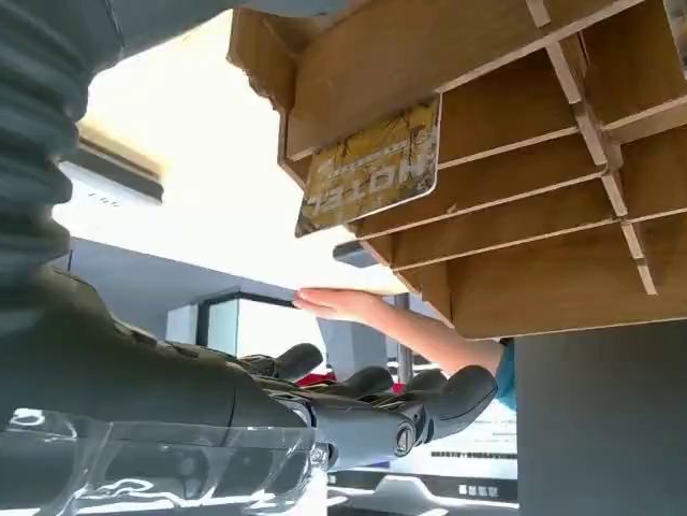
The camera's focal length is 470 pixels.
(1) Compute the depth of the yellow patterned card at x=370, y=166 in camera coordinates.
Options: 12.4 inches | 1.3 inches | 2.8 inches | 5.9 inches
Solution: 5.9 inches
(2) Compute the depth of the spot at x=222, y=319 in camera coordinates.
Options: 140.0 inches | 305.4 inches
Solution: 140.0 inches
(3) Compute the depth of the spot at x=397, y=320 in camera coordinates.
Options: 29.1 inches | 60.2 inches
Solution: 29.1 inches
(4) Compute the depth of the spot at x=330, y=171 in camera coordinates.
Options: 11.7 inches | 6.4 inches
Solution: 6.4 inches
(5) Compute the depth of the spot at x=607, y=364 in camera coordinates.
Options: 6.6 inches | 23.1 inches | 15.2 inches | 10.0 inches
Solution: 10.0 inches
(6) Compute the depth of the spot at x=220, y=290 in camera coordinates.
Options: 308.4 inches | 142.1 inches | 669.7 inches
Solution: 142.1 inches
